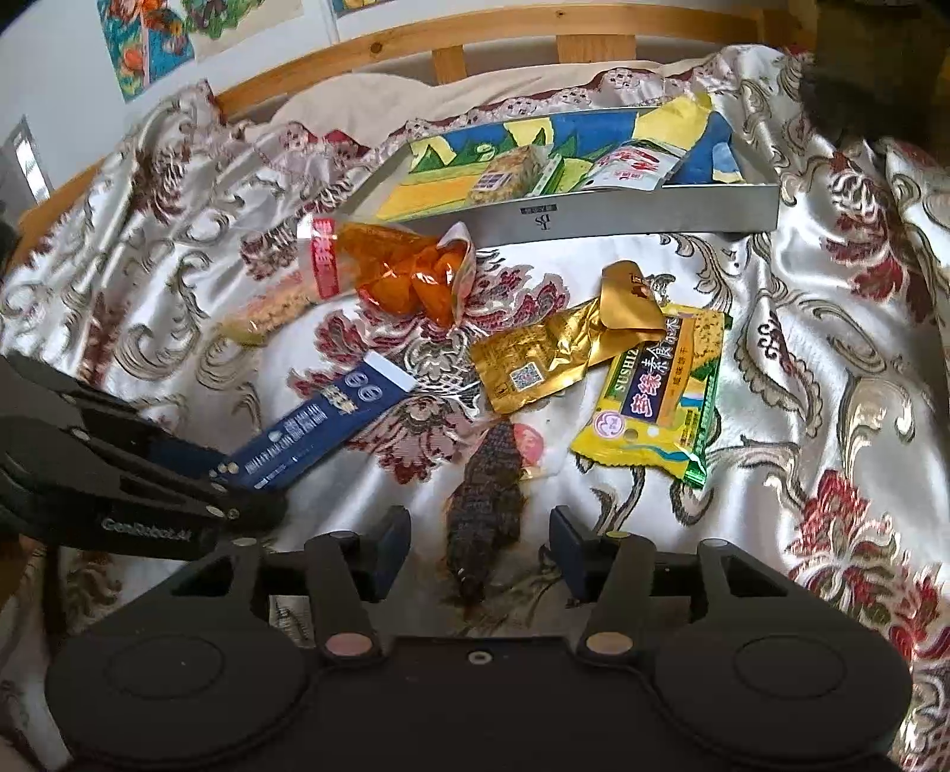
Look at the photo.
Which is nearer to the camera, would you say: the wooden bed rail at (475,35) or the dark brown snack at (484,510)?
The dark brown snack
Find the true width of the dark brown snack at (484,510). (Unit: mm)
29 mm
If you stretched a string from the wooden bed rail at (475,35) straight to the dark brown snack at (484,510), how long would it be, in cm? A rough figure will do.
68 cm
